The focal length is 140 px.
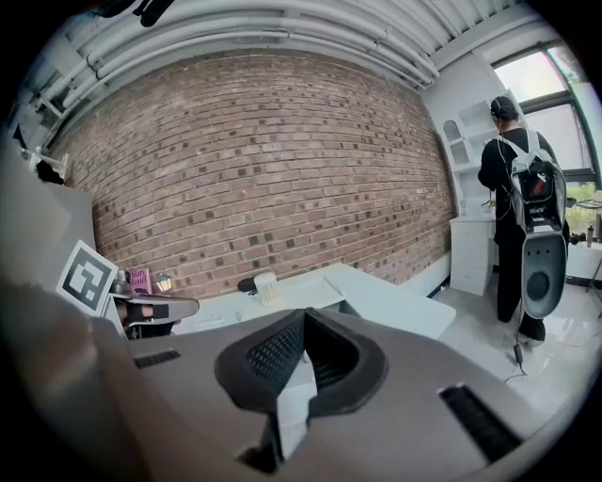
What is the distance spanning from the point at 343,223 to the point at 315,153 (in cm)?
43.8

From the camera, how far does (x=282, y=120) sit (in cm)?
67.6

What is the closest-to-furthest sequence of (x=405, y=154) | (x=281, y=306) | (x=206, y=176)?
(x=281, y=306) → (x=206, y=176) → (x=405, y=154)

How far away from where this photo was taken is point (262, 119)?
2.113ft

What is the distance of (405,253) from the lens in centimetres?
100.8

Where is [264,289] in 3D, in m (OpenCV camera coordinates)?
(-0.094, 0.120, 0.328)

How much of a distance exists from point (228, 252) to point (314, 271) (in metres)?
0.452

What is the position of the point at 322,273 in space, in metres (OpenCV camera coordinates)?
(0.091, 0.165, 0.689)

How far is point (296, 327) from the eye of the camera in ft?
0.294

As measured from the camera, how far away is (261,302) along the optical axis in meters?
0.340

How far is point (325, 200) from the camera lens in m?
0.776

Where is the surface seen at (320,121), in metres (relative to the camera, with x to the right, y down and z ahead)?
(0.104, -0.742, 0.740)

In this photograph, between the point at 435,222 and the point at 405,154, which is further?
the point at 435,222

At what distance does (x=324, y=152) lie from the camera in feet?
2.489

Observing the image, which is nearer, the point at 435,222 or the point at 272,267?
the point at 272,267

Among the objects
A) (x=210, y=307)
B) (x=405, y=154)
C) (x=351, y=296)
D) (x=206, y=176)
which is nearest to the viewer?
(x=351, y=296)

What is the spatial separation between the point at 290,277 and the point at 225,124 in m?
0.913

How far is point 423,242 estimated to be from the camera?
1087 millimetres

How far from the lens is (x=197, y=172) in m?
0.575

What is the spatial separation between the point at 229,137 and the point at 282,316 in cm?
87.0

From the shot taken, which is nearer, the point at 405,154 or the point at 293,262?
the point at 293,262

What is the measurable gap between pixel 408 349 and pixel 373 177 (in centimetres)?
104.6

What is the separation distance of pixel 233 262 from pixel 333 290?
522mm
